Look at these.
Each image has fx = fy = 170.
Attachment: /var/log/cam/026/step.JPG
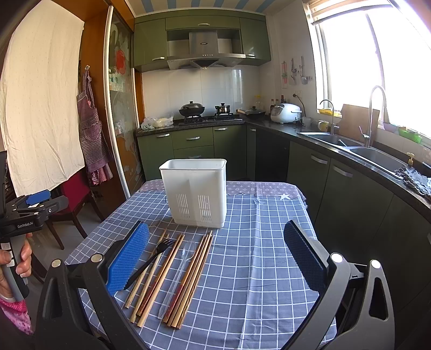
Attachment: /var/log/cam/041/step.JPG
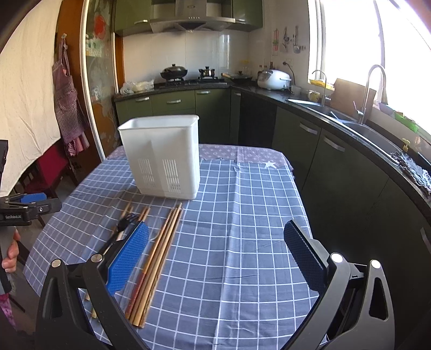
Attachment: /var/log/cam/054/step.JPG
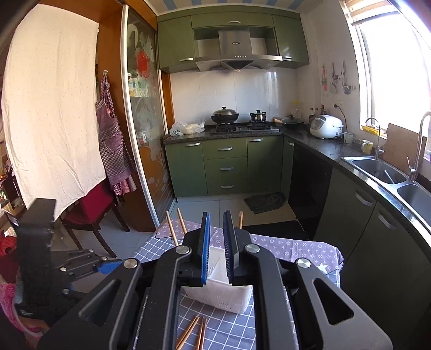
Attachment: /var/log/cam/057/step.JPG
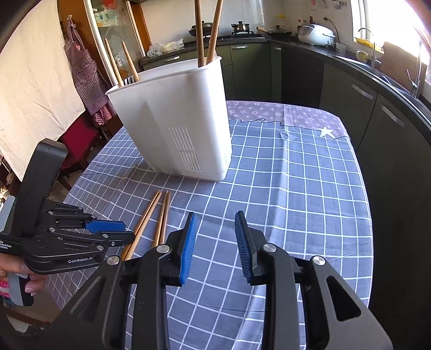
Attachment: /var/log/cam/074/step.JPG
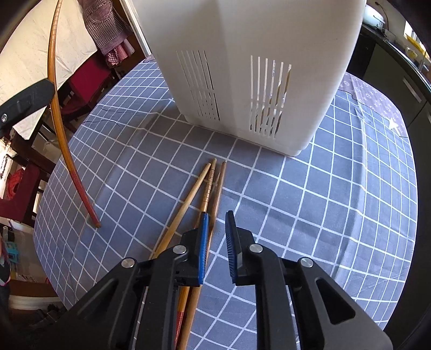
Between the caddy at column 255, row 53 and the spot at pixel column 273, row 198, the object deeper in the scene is the spot at pixel column 273, row 198.
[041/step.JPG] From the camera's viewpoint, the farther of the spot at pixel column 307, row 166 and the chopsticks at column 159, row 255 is the spot at pixel column 307, row 166.
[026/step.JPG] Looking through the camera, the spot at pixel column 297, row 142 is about nine hundred sixty-three millimetres away.
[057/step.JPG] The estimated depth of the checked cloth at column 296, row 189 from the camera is two hundred eight millimetres.
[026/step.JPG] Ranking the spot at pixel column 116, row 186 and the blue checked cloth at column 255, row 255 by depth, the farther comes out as the spot at pixel column 116, row 186.
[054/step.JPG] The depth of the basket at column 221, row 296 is two hundred thirty-four millimetres.
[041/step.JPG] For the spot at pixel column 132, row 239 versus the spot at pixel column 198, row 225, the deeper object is the spot at pixel column 198, row 225.
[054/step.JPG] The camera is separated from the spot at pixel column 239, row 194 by two thousand four millimetres.
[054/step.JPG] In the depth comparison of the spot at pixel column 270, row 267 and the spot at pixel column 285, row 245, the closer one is the spot at pixel column 270, row 267.
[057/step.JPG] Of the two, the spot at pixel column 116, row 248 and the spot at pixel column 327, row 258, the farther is the spot at pixel column 116, row 248.
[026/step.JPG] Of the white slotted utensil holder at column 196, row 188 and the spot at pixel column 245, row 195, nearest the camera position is the white slotted utensil holder at column 196, row 188.
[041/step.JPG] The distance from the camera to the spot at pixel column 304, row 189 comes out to eight hundred forty-five millimetres.
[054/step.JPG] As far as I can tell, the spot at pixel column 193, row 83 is one thousand nine hundred seven millimetres from the camera.
